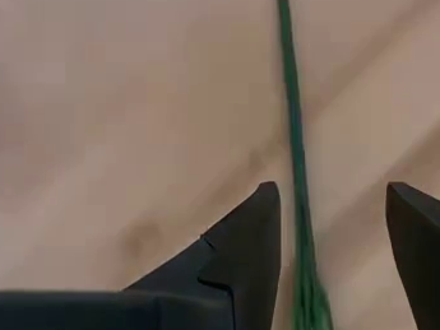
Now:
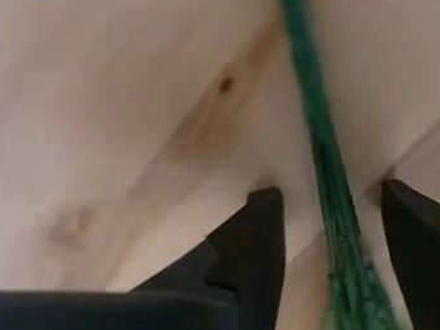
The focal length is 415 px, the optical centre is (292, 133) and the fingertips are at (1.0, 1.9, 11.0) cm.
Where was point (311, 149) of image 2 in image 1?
[294, 195]
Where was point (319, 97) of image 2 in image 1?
[301, 168]
